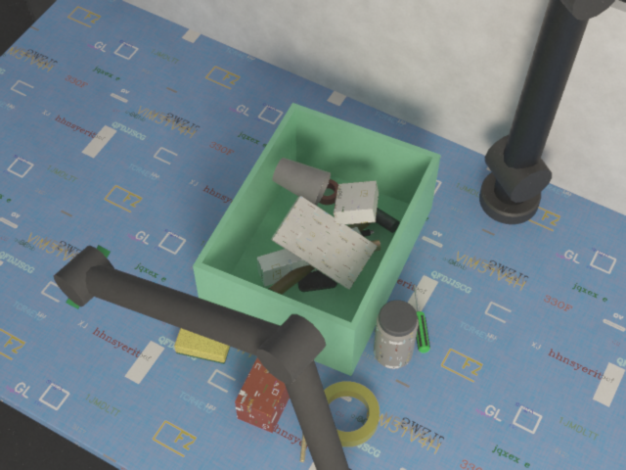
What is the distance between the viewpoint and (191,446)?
5.700 feet

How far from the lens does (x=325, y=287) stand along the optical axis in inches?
74.76

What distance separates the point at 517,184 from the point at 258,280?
51.2 centimetres

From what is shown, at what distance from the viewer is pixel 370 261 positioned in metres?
1.939

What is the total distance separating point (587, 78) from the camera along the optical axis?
178.6cm

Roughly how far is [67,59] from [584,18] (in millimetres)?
1168

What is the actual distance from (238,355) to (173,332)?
0.129 metres

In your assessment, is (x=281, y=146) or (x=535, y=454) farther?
(x=281, y=146)

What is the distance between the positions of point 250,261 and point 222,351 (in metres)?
0.208

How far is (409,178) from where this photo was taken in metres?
1.948

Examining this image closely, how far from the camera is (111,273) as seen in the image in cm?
137.3

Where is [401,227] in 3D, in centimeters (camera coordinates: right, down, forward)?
(15.5, -1.3, 178.1)

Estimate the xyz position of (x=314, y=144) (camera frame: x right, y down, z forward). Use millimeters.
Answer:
(3, -177, 1993)

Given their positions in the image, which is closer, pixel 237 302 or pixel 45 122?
pixel 237 302

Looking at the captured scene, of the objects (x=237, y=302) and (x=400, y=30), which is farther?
(x=400, y=30)

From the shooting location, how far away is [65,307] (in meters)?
1.885

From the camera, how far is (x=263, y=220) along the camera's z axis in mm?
1990
